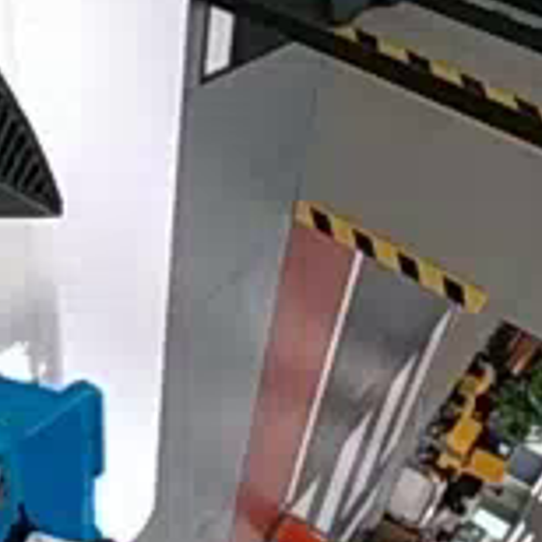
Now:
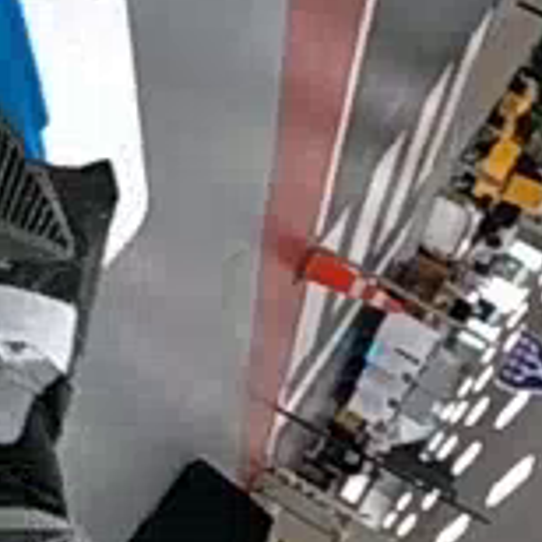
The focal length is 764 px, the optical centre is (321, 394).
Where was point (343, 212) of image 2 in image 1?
[313, 481]
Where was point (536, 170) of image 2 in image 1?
[496, 446]
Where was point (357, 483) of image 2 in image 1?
out of view
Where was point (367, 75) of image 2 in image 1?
[342, 355]
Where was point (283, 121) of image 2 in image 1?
[262, 400]
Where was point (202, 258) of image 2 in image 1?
[175, 523]
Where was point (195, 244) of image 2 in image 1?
[170, 510]
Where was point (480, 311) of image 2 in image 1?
out of view
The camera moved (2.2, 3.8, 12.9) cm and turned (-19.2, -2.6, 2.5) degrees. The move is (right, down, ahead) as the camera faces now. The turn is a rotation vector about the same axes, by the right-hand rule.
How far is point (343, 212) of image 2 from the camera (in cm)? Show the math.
Match in image 1: (313, 481)
Lens distortion: small
Corrected for the turn = (313, 481) rotated by (19.2, 2.6, -2.5) degrees = (346, 221)
Disparity in y = 221 - 212 = 9 px, too small to triangulate
Depth by eye: about 546.3 cm
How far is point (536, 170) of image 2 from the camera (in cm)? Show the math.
Match in image 1: (496, 446)
Lens distortion: small
Corrected for the turn = (496, 446) rotated by (19.2, 2.6, -2.5) degrees = (537, 175)
Disparity in y = 175 - 170 = 5 px, too small to triangulate
Depth by eye: about 1036.3 cm
